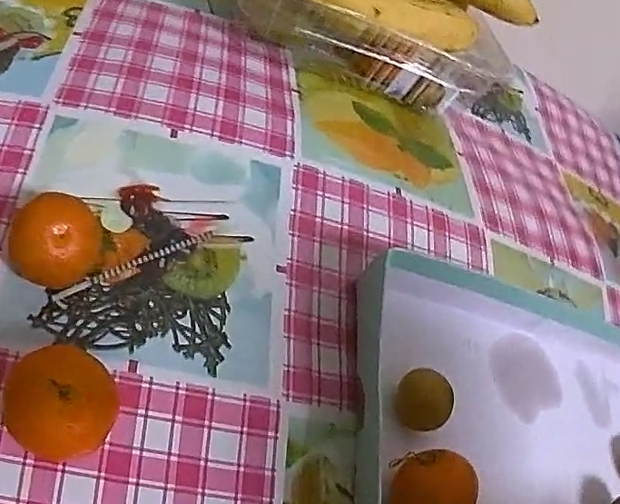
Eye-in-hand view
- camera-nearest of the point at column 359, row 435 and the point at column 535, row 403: the point at column 359, row 435
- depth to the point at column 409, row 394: 22.7 cm
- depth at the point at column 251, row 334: 22.8 cm
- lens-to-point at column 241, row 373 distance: 21.7 cm
